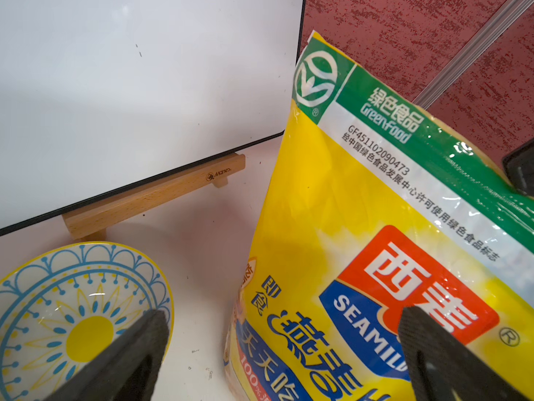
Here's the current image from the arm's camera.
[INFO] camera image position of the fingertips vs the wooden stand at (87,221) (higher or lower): lower
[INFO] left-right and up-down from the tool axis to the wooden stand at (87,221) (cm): left 16.7, then down 3.7
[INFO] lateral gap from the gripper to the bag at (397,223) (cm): right 5.8
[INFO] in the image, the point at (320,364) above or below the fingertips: below
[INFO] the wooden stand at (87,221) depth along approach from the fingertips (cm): 10.9
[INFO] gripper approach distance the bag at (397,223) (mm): 40
